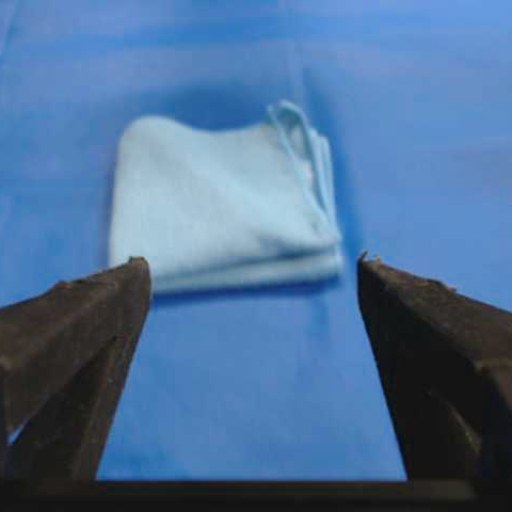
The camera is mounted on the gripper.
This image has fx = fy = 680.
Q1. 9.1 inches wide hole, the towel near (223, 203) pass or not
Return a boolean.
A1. true

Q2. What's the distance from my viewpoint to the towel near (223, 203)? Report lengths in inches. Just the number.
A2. 17.6

